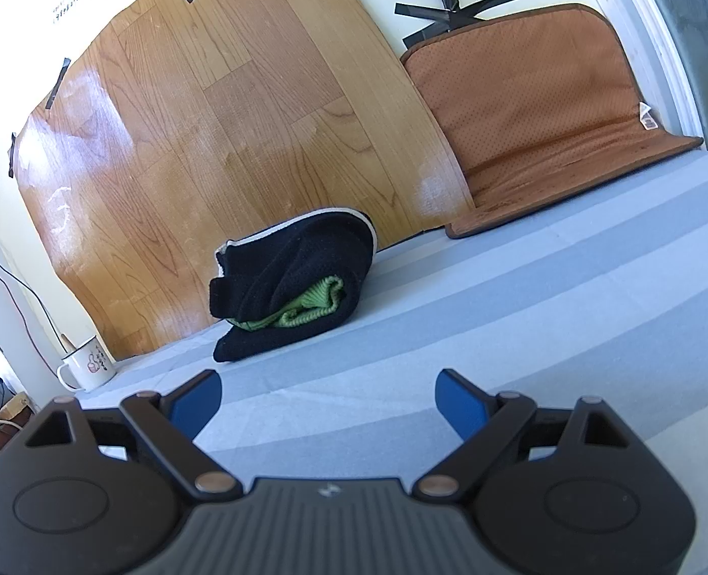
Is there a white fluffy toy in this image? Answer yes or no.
no

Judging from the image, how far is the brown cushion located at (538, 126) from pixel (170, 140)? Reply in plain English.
Best guess: 0.534 m.

